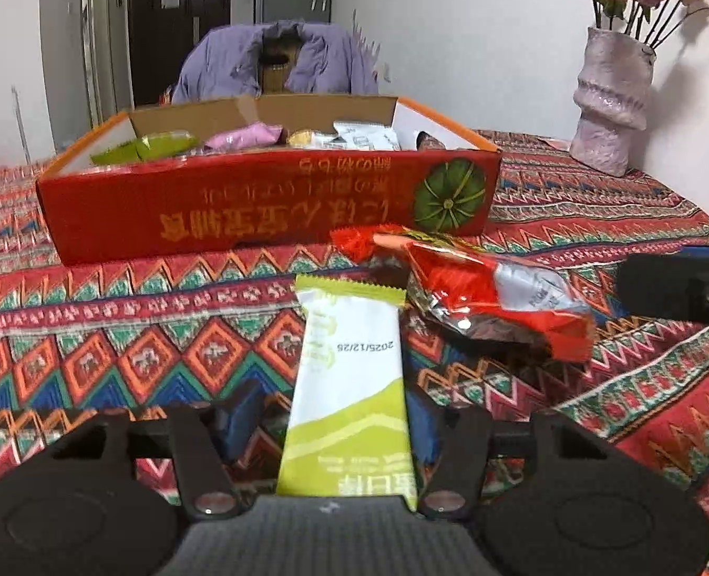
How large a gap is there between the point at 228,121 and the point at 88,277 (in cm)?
26.1

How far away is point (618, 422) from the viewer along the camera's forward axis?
0.524ft

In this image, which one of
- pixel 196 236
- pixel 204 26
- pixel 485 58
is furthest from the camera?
pixel 204 26

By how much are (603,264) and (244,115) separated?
397 millimetres

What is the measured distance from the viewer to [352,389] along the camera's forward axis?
0.142 m

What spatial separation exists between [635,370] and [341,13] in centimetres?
272.7

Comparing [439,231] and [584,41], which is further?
[584,41]

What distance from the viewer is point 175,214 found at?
229 mm

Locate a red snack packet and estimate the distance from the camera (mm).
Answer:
[482,288], 172 mm

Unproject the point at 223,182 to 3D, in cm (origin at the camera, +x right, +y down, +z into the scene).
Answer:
(-7.9, -6.4, 22.4)

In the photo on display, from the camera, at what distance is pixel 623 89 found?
0.440 metres

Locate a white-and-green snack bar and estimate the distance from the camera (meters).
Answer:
(351, 362), 0.153 meters

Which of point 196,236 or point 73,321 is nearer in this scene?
point 73,321

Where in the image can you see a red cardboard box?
[251,204]

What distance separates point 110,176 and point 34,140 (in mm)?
2727

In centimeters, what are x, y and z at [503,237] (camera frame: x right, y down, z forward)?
(12.2, -4.1, 30.4)

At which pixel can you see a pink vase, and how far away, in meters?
(614, 99), 0.460 meters

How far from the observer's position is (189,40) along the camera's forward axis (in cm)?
350.9

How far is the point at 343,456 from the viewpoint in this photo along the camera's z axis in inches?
4.68

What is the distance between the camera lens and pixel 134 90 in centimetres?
360.4

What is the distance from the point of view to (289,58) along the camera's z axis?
1006 mm
